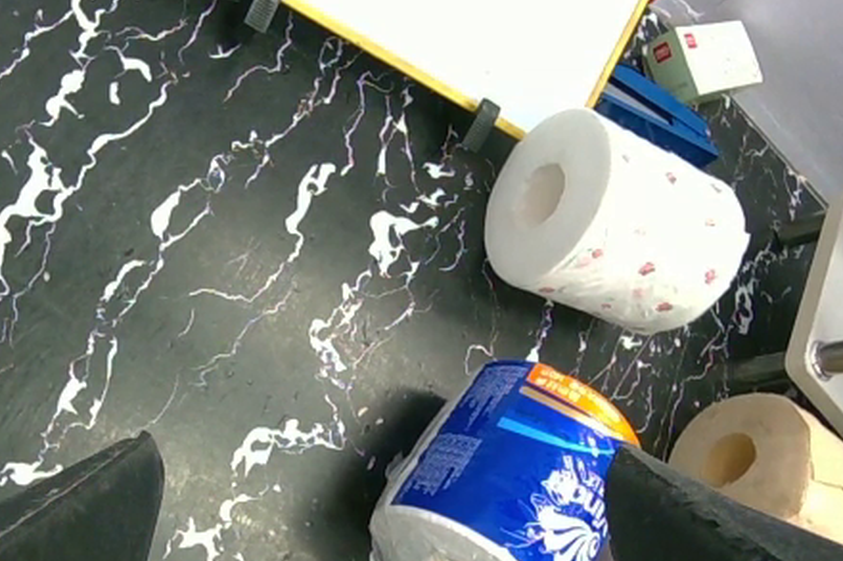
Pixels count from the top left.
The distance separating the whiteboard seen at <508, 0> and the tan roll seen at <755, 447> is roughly 31.8 centimeters.
